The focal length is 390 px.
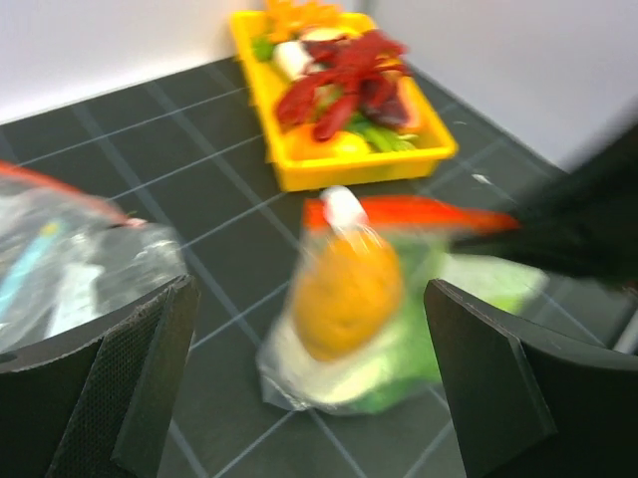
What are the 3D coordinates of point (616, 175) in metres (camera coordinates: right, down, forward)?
(0.118, -0.026, 0.154)

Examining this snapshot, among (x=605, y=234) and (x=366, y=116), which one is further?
(x=366, y=116)

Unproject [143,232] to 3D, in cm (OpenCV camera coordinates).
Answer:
(-18.2, -0.9, 40.0)

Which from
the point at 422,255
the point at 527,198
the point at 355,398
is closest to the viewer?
the point at 527,198

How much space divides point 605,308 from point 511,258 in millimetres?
373

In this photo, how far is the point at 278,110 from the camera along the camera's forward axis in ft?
1.646

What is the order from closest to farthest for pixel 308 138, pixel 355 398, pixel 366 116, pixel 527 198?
pixel 527 198, pixel 355 398, pixel 308 138, pixel 366 116

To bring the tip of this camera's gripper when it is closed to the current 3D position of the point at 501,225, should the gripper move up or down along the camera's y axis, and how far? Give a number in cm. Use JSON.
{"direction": "up", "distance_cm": 2.6}

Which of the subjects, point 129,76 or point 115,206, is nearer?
point 115,206

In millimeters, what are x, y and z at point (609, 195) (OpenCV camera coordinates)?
(118, -18, 157)

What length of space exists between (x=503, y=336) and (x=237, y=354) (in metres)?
0.332

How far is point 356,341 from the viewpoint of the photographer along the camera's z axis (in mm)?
245

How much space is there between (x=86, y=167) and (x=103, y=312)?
0.701 ft

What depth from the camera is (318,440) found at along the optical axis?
35.0 cm

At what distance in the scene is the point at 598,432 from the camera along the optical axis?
0.202ft

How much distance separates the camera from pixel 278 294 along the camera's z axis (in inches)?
16.86

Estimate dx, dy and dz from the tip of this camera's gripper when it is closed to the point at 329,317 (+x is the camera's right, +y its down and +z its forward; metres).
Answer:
(0.009, 0.027, 0.082)

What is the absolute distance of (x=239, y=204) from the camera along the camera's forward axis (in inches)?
19.33

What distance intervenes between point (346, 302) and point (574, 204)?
0.122m

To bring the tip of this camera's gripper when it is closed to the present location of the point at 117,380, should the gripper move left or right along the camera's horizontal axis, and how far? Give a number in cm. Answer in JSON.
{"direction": "left", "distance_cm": 4.3}

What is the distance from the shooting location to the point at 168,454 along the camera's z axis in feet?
1.068

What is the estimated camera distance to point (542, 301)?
47.9cm

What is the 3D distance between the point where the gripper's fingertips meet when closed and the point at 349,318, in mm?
87

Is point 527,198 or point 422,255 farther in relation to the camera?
point 422,255

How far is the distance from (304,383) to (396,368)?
0.069m

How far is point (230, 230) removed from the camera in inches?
18.37

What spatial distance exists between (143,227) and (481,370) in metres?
0.382
